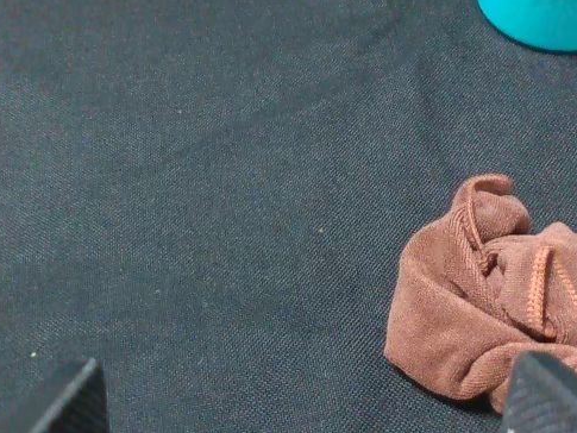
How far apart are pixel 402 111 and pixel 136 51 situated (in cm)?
18.7

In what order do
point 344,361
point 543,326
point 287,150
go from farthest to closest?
point 287,150
point 344,361
point 543,326

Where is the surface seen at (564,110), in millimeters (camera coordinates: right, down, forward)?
(166, -64, 441)

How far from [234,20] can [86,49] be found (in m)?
0.10

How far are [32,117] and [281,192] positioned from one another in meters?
0.17

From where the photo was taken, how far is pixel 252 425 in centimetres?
35.0

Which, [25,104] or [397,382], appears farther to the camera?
[25,104]

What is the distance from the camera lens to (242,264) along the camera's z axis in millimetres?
399

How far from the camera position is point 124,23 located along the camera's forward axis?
512 mm

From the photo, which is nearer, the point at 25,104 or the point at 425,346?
the point at 425,346

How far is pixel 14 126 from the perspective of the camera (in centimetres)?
46.7

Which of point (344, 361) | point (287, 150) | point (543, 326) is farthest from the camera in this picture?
point (287, 150)

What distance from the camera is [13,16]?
52.5cm

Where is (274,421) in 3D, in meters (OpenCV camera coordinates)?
(-0.007, 0.100, 0.350)

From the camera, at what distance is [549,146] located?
0.43 metres

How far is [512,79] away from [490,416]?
8.60 inches

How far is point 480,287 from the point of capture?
1.094ft

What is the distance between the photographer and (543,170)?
418 mm

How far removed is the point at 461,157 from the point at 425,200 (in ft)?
0.12

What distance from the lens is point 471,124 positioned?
44.1 cm

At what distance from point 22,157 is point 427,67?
0.26m

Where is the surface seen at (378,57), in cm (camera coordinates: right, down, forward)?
(5.9, -10.4, 47.7)

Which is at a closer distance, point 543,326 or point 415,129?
point 543,326
